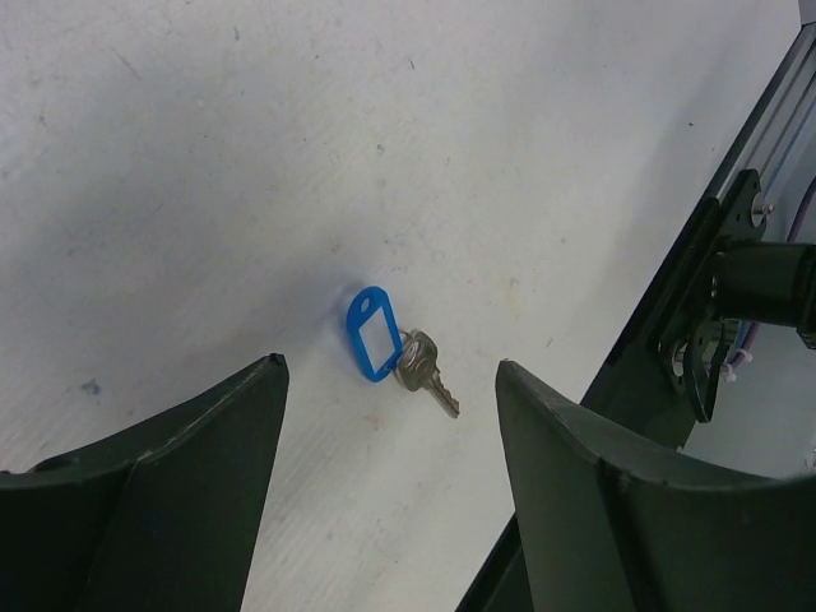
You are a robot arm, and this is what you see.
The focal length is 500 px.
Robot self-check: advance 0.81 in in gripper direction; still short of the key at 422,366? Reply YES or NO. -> YES
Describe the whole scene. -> A pale, marked surface fills most of the view, with a blue tag and silvery metal keys near the middle. Two dark gripper fingers reach in from the bottom corners. Along the right side, beyond the edge of the surface, there is a black mechanical fixture with some cables.
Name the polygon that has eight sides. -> An octagon
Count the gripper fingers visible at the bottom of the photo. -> There are two gripper fingers.
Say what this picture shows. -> Metal keys with a blue plastic tag lie on a scuffed white surface between two dark gripper fingers.
